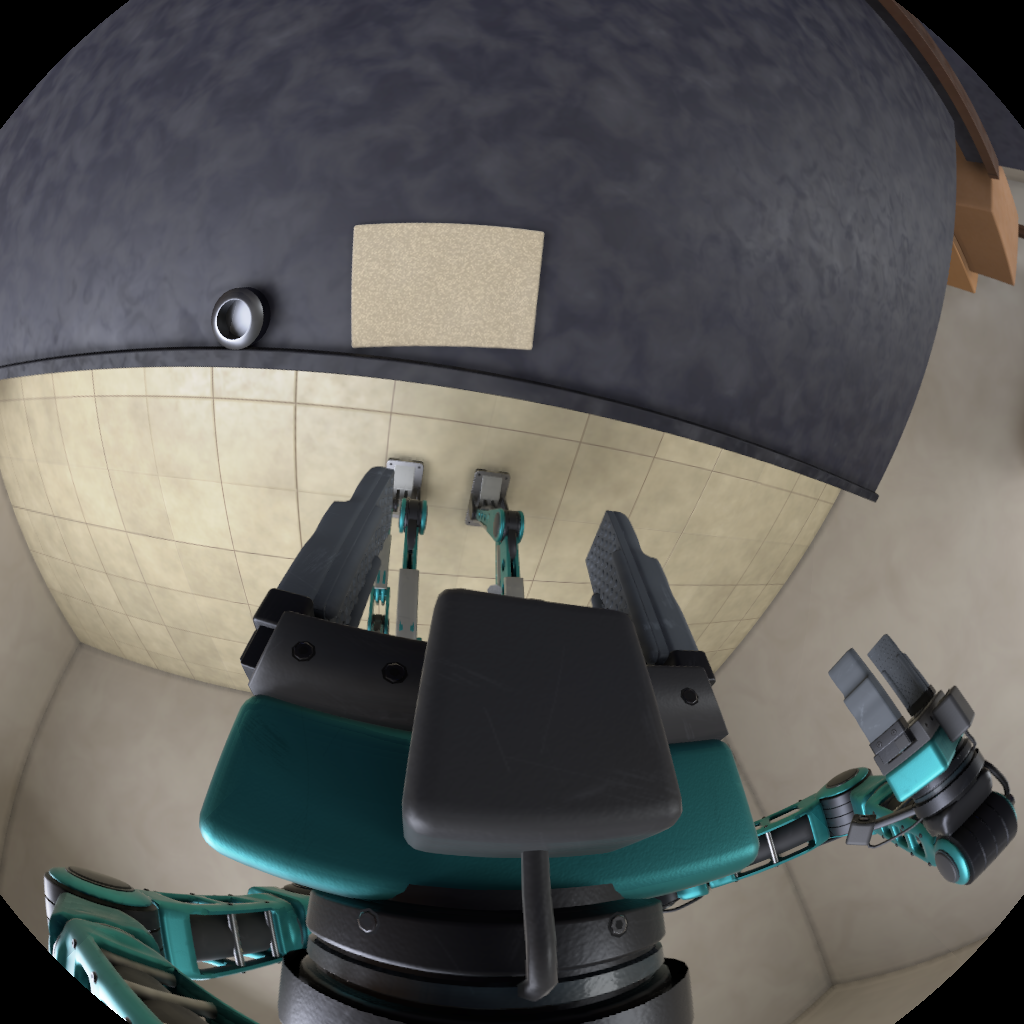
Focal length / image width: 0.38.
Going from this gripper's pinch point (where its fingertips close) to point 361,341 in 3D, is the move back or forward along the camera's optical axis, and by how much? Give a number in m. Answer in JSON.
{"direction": "forward", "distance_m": 0.133}

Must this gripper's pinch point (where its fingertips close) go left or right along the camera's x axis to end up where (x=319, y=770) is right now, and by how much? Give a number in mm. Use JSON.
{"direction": "left", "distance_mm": 22}

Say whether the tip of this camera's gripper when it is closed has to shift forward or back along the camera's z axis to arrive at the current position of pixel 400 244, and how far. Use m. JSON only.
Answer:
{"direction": "forward", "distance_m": 0.094}

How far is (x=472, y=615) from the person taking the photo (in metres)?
0.05

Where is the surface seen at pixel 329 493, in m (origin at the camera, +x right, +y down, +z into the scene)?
(-0.599, -0.061, 1.167)

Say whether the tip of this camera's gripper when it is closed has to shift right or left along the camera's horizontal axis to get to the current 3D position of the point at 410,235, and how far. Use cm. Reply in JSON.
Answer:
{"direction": "left", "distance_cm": 7.6}

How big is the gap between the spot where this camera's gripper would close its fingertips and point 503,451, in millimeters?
1059

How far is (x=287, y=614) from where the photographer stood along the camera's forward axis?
0.07 m

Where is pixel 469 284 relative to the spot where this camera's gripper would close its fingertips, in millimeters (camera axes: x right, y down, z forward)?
(-29, -192, 124)

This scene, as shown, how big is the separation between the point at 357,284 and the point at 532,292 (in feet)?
0.49

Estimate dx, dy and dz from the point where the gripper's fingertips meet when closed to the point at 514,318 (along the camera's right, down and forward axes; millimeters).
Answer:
(9, -170, 146)

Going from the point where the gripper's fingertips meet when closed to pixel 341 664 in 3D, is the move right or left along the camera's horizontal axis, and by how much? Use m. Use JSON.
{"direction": "left", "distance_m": 0.024}

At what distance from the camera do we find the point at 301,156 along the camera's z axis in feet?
0.62

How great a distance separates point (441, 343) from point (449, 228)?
102mm

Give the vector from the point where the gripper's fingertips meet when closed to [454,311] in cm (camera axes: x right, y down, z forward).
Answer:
(-4.2, -17.2, 13.4)

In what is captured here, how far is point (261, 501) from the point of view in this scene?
1.13 meters

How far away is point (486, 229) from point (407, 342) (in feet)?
0.39

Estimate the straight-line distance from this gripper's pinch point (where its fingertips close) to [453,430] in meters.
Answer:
1.02

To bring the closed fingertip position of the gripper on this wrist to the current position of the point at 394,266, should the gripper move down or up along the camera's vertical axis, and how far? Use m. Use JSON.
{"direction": "up", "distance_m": 0.204}

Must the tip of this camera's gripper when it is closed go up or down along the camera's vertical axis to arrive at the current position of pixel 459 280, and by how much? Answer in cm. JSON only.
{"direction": "up", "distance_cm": 19.5}
